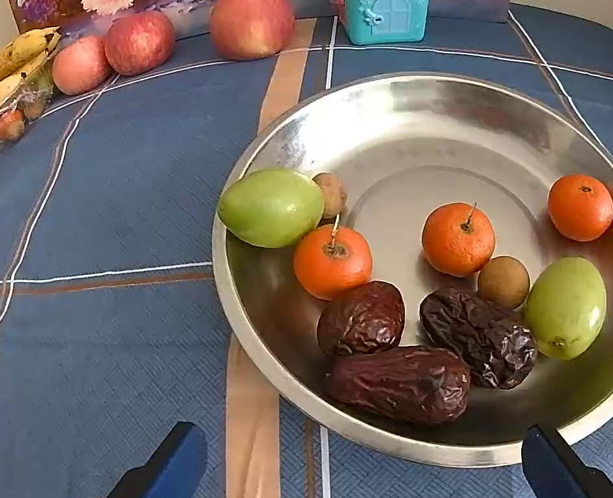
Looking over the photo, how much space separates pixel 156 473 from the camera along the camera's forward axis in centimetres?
7.5

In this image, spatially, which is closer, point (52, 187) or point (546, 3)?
point (52, 187)

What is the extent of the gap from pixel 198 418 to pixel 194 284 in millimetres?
72

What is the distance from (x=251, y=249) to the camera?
0.192 meters

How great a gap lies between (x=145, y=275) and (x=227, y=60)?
22.6 centimetres

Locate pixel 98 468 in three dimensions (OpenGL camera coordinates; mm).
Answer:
(-112, -105, -161)

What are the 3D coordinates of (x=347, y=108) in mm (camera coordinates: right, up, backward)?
(23, 89, -240)

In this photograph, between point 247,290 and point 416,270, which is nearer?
point 247,290

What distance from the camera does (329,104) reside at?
0.236 metres

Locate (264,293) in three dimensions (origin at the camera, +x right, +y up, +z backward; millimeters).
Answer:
(-20, -20, -182)

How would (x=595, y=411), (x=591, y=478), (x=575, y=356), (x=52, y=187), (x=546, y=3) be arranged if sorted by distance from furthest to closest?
1. (x=546, y=3)
2. (x=52, y=187)
3. (x=575, y=356)
4. (x=595, y=411)
5. (x=591, y=478)

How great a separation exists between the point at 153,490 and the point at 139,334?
0.465 ft

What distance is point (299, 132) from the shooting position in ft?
0.757

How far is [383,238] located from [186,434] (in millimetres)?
149

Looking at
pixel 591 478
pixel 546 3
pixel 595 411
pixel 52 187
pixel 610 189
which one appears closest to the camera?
pixel 591 478

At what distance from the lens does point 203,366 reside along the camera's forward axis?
0.184 meters

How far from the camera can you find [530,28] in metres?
0.346

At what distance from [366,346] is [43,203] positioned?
11.46 inches

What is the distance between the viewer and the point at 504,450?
0.375 ft

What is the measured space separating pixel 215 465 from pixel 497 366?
130mm

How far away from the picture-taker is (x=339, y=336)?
0.506 ft

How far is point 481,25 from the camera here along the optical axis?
0.347 metres

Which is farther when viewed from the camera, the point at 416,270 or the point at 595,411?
the point at 416,270
